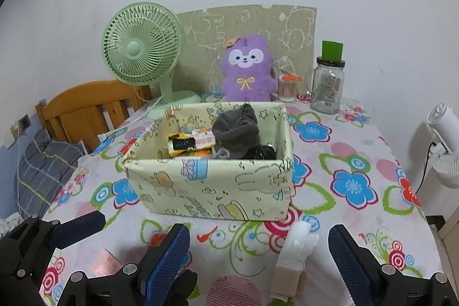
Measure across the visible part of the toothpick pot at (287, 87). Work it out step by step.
Real span ≈ 5.7 cm
Edges: (277, 87), (298, 87)
Span in pixels = 298 − 277 = 21 px
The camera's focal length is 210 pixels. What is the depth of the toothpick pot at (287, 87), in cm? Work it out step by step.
Distance from the camera = focal length × real span / span in pixels = 210 × 5.7 / 21 = 57.0 cm
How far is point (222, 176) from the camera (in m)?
0.200
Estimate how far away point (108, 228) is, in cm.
24.2
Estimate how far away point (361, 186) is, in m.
0.301
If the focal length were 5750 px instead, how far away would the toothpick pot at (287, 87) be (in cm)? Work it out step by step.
Distance from the camera = focal length × real span / span in pixels = 5750 × 5.7 / 21 = 1560.7 cm
